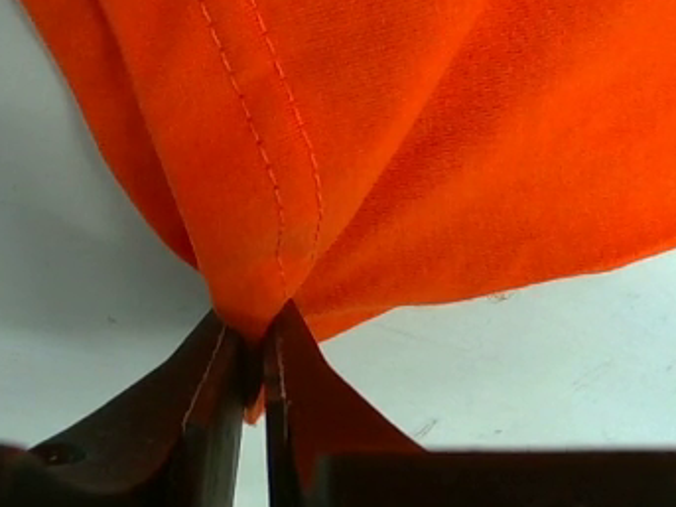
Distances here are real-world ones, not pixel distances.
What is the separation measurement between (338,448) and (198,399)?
0.073 ft

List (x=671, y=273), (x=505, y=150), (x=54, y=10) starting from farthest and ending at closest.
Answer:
(x=671, y=273)
(x=505, y=150)
(x=54, y=10)

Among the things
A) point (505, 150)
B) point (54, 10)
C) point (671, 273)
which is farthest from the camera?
point (671, 273)

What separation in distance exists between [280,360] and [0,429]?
8.3cm

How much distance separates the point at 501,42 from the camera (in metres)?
0.12

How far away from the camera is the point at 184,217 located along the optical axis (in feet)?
0.39

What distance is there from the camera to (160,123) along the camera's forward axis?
0.358 ft

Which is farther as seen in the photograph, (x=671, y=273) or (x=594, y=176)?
(x=671, y=273)

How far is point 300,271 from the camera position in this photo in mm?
130

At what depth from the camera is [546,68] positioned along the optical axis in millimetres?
124

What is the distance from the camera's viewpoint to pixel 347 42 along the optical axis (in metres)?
0.11

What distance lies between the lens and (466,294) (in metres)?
0.16

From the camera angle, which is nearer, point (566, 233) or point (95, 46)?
point (95, 46)

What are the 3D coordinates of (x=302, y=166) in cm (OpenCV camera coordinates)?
(-0.6, -1.3, 11.7)

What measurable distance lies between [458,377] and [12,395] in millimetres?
102

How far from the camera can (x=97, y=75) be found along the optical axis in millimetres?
106

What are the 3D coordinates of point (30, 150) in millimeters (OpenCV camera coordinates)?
(-47, -16, 115)

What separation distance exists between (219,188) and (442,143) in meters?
0.04

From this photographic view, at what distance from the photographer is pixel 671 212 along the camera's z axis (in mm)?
156

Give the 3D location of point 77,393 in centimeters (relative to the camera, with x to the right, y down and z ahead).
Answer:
(-5.4, 2.9, 15.7)

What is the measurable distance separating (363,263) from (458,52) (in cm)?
4.2

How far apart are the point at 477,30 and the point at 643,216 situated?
0.06 m

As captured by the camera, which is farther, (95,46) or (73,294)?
(73,294)
